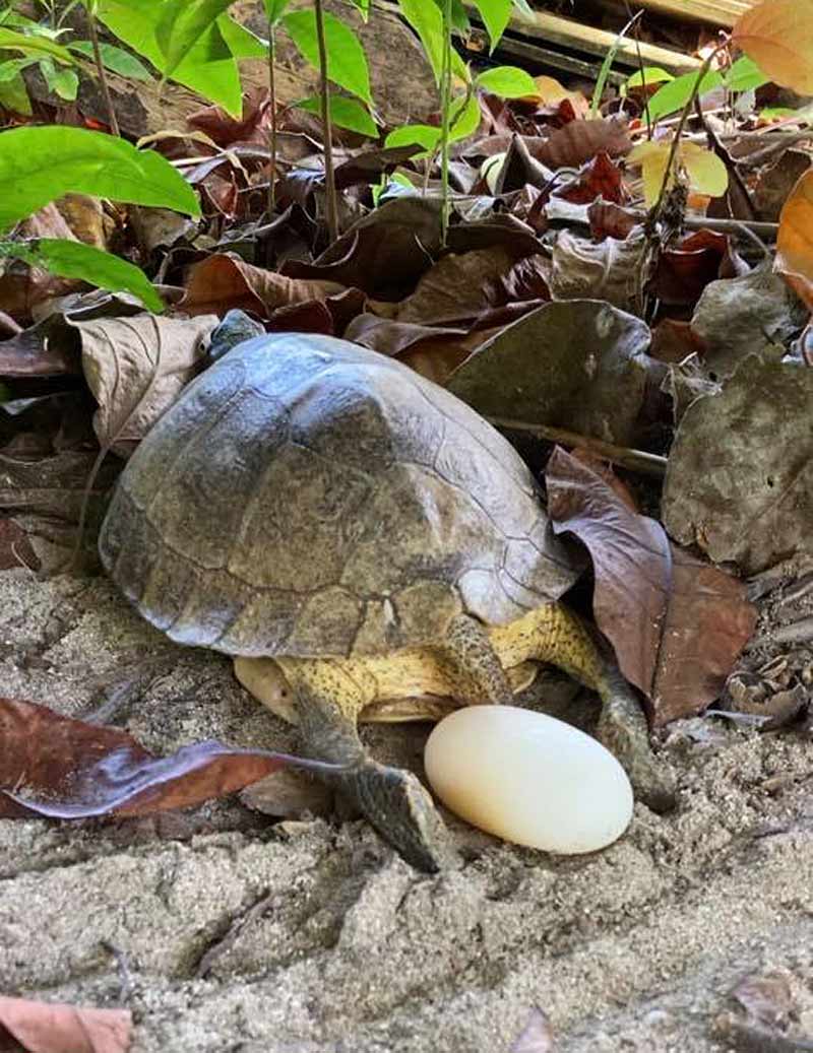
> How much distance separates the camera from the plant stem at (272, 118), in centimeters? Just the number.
71.7
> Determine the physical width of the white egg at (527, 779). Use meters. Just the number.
0.038
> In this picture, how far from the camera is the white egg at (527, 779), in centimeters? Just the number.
44.8
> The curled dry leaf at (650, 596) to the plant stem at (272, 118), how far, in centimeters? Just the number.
32.6
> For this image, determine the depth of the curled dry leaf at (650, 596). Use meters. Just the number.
0.509
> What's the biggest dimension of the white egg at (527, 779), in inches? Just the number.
2.5
